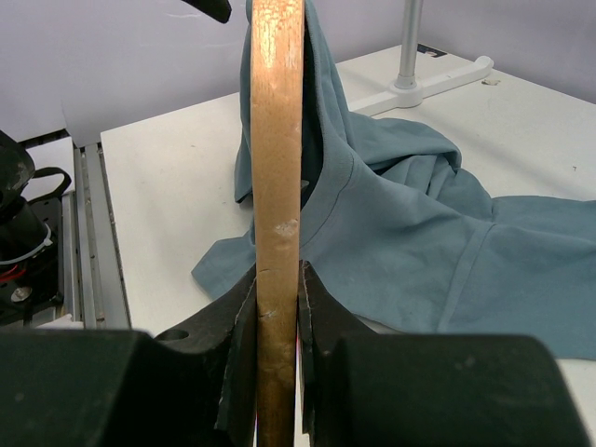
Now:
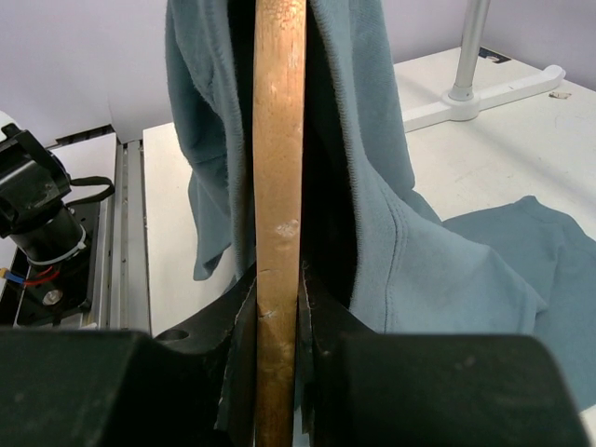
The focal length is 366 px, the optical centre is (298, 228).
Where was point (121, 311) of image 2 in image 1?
[95, 303]
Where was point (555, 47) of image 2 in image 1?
[483, 41]
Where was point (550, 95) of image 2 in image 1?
[483, 82]
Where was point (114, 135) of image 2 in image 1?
[69, 139]
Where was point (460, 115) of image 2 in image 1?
[406, 103]
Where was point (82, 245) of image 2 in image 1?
[48, 242]
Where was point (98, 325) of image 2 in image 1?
[73, 317]
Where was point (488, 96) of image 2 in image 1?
[429, 84]
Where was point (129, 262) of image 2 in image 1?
[99, 257]
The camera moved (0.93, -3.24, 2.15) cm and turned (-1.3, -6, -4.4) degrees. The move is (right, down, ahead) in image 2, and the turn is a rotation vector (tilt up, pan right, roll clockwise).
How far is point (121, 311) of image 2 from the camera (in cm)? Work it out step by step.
Match in image 1: (95, 303)
Lens distortion: small
Corrected for the turn = (95, 303) rotated by (1.3, 6, 4.4) degrees = (139, 277)
Parallax in y = 277 - 311 = -34 px
Pixels from centre = 277 - 228 = 49 px
Depth = (focal length * move down - pixels from centre * move ahead) / parallax = (366 * (-3.24) - 49 * 2.15) / (-34) = (-1185.84 - 105.35) / (-34) = -1291.19 / (-34) = 38.0 cm
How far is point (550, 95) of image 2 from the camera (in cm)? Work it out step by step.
Match in image 1: (483, 82)
Lens distortion: small
Corrected for the turn = (483, 82) rotated by (1.3, 6, 4.4) degrees = (548, 80)
Parallax in y = 80 - 95 = -15 px
Pixels from centre = 80 - 228 = -148 px
Depth = (focal length * move down - pixels from centre * move ahead) / parallax = (366 * (-3.24) - (-148) * 2.15) / (-15) = (-1185.84 - (-318.2)) / (-15) = -867.64 / (-15) = 57.8 cm
